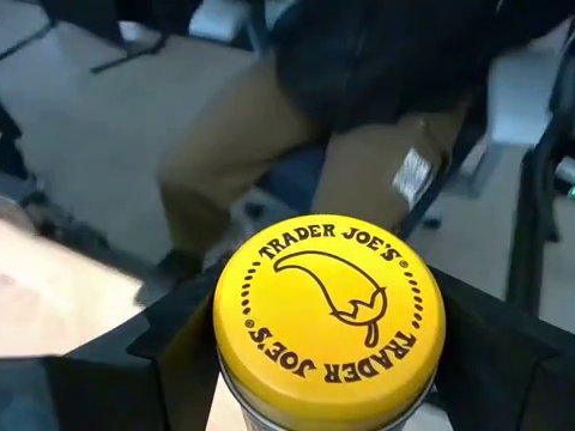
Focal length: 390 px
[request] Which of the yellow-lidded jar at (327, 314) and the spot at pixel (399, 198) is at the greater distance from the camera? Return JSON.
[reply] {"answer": "spot at pixel (399, 198)"}
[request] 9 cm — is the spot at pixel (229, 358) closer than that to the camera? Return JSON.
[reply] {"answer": true}
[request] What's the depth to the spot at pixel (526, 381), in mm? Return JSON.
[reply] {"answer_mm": 61}
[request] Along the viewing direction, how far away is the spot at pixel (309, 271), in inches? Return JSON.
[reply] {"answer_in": 3.2}
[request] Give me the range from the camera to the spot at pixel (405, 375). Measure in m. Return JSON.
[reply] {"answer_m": 0.068}
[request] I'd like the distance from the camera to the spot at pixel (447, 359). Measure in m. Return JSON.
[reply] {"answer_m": 0.084}
